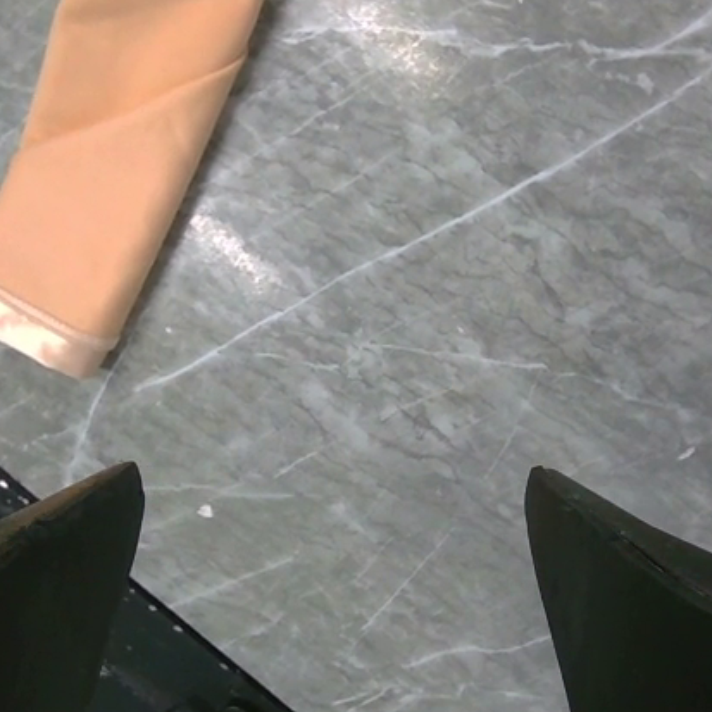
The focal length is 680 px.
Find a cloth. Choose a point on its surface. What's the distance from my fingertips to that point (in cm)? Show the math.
Where the fingertips would meet: at (330, 484), depth ~ 14.9 cm
Cloth: at (143, 62), depth ~ 31.4 cm
Forward = object depth - fingertip depth = 31.4 - 14.9 = 16.5 cm
Right of the fingertips ~ -9.3 cm
Down from the fingertips ~ -17.6 cm
Total distance = sqrt(forward**2 + right**2 + down**2) = sqrt(16.5**2 + (-9.3)**2 + (-17.6)**2) = 25.9 cm
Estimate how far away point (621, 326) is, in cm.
32.6
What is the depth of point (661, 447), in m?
0.338
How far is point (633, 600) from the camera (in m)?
0.094
